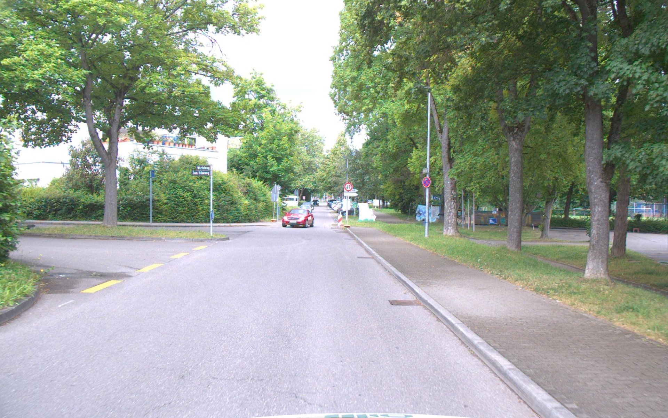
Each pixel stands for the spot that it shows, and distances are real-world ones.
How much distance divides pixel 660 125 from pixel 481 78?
10.6 feet

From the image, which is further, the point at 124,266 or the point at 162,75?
the point at 162,75

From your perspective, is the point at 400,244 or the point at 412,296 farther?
the point at 400,244

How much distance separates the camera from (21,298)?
303 inches

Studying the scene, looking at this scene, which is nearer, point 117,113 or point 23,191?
point 23,191

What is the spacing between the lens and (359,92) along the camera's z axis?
25195mm

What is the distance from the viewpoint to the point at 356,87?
24.8 metres

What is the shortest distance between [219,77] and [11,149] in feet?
47.0

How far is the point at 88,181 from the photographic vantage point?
33.5 m

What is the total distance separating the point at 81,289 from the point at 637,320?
28.7ft

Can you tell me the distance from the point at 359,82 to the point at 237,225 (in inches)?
624

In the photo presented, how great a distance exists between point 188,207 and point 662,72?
30.8 metres

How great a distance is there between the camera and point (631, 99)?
34.0 ft

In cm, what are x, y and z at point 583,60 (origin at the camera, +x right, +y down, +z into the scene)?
(423, -239, 972)

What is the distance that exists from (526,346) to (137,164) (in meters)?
34.2

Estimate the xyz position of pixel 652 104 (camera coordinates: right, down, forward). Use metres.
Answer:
(4.70, -1.45, 8.44)

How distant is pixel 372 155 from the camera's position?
5761 cm

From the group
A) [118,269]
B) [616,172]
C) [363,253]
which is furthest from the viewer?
[363,253]

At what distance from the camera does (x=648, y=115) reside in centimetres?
1002

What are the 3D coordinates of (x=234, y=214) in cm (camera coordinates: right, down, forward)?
(-741, 57, 3964)

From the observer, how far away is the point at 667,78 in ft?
27.4

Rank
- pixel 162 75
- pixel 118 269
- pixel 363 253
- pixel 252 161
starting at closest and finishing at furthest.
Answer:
1. pixel 118 269
2. pixel 363 253
3. pixel 162 75
4. pixel 252 161

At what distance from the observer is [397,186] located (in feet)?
240
